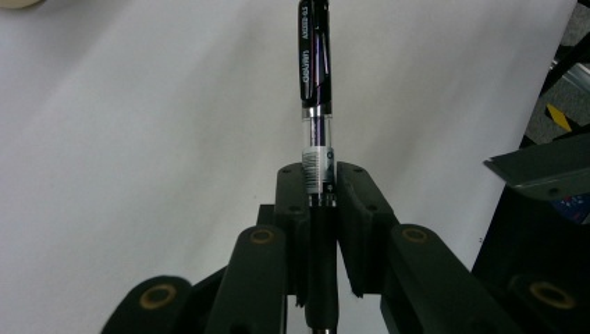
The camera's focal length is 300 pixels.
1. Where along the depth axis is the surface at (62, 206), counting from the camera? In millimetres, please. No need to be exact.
152
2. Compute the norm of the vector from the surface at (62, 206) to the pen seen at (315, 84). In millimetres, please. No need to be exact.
144
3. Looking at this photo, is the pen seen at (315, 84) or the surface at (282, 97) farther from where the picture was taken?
surface at (282, 97)
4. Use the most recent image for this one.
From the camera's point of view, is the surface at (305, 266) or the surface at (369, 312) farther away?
surface at (369, 312)
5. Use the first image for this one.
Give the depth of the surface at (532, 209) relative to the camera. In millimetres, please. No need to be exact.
205
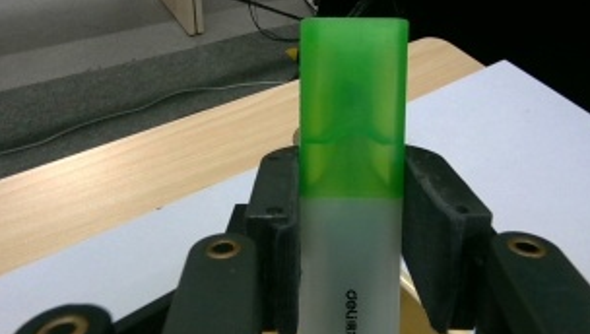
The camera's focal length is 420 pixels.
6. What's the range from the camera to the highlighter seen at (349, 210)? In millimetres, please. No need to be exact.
83
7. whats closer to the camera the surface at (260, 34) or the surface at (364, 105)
surface at (364, 105)
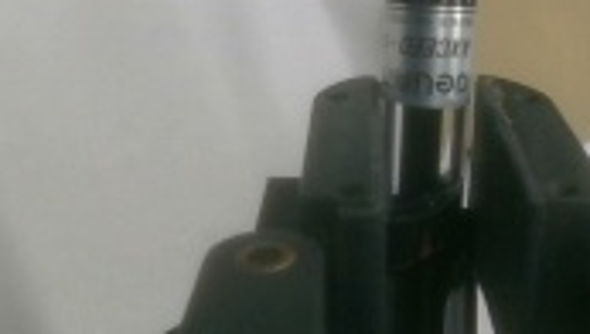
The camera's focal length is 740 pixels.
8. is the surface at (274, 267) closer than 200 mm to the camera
yes
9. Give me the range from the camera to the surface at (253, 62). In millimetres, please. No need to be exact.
213
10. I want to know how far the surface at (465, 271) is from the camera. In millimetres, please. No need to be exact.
94
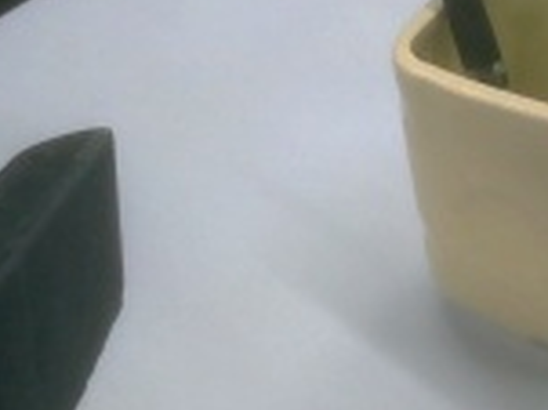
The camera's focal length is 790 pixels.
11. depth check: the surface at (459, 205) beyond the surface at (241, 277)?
no
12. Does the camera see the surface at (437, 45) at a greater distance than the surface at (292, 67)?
no
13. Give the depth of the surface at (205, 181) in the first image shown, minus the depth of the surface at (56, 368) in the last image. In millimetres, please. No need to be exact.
87
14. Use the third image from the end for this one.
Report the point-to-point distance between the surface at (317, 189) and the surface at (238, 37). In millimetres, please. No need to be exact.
1665
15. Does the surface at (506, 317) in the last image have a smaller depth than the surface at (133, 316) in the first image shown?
no
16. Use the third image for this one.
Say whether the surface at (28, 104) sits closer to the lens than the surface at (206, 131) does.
yes
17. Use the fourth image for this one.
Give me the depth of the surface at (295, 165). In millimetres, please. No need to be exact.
359
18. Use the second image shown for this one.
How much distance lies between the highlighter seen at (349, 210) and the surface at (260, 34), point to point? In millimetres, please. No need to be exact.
1696
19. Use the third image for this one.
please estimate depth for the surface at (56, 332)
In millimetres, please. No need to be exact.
152
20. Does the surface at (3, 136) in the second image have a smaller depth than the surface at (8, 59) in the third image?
no
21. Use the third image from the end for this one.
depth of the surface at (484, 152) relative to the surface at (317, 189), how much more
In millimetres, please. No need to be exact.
274
